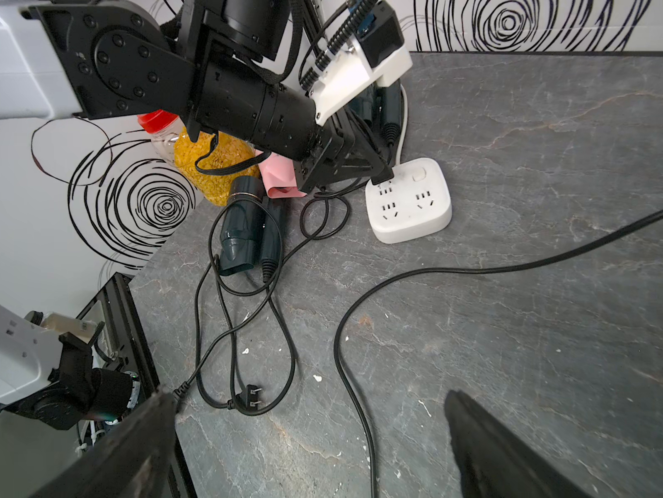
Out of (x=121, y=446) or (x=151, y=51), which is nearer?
(x=121, y=446)

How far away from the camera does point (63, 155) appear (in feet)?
1.57

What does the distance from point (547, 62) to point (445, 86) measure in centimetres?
12.8

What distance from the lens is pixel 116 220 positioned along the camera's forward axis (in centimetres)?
57.8

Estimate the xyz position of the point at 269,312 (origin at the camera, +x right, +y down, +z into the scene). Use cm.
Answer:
(-9.1, 8.4, 39.5)

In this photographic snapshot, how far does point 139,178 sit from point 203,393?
1.505 feet

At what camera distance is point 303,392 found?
0.32 m

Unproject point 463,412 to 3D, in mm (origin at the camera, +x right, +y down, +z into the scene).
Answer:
(40, 46, 89)

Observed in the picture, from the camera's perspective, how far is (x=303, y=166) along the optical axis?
0.28 meters

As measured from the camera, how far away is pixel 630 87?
34.3 cm

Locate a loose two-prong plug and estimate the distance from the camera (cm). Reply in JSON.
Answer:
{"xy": [250, 396], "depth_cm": 33.2}

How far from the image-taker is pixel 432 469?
24.9cm

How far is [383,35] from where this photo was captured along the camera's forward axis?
216 millimetres

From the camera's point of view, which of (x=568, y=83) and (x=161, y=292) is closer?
(x=568, y=83)

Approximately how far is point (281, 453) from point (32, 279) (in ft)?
2.05

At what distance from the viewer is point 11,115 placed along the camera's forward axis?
0.511ft

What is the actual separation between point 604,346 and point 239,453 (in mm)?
370

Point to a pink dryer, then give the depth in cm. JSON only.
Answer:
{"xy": [279, 176], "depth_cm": 45.1}
